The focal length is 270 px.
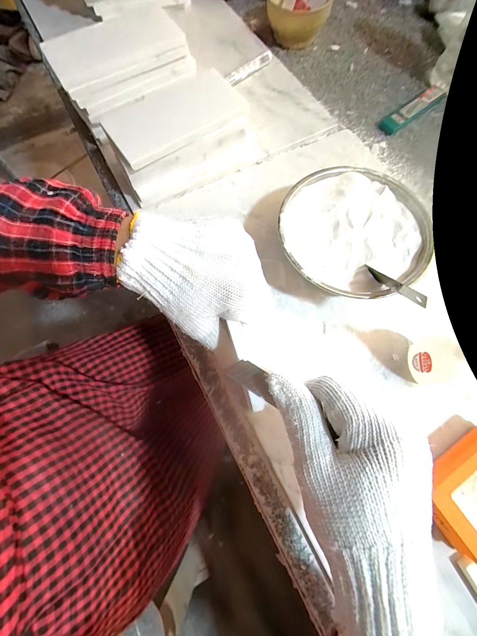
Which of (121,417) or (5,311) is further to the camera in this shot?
(5,311)

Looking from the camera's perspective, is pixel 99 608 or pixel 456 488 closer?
pixel 456 488

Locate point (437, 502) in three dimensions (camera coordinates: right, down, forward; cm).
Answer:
(15.9, 14.8, 21.8)

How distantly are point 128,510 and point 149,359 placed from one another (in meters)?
0.20

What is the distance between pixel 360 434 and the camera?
0.15 m

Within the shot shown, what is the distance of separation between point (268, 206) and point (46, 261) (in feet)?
0.81

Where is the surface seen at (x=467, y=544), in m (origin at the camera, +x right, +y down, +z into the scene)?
(0.176, 0.174, 0.210)

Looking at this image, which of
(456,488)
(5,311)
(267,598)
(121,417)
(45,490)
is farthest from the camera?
(5,311)

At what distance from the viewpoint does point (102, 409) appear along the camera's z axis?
39.2 cm

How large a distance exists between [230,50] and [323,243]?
0.42 metres

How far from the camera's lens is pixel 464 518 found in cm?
21.2

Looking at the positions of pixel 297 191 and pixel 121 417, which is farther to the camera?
pixel 121 417

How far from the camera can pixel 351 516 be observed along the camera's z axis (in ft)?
0.44

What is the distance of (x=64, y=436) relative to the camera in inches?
12.01

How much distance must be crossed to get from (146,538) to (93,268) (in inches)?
13.05

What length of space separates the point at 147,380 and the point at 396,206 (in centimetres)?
40.3

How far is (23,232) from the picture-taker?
0.17 metres

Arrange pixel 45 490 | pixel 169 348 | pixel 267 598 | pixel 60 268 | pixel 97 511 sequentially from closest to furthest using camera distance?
pixel 60 268 → pixel 45 490 → pixel 97 511 → pixel 169 348 → pixel 267 598

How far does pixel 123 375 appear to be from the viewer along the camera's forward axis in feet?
1.35

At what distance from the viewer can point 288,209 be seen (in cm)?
27.5

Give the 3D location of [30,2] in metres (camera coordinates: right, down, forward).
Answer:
(-0.381, -0.578, 0.502)

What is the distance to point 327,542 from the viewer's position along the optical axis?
0.14 meters

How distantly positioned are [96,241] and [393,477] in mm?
222
